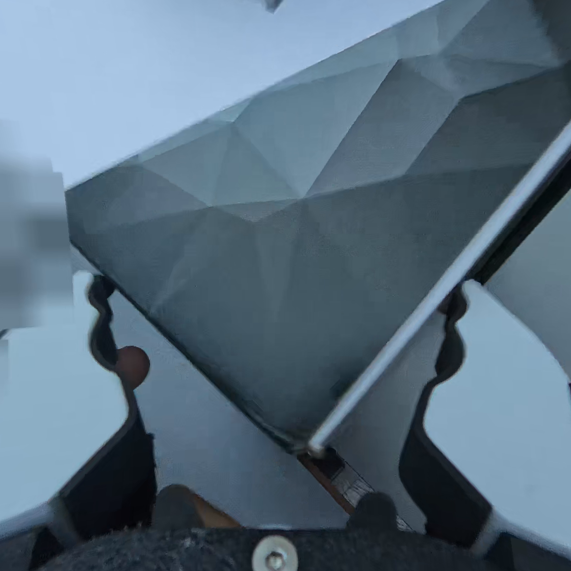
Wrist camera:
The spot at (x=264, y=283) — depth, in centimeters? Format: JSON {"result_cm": 11.6}
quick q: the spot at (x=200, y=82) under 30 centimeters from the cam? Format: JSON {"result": true}
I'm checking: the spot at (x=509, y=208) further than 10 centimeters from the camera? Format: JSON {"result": true}
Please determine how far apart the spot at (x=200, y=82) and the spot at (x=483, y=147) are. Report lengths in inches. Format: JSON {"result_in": 4.2}
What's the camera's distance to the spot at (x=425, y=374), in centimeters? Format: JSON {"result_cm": 32.8}
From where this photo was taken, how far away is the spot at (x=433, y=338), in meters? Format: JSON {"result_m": 0.334}
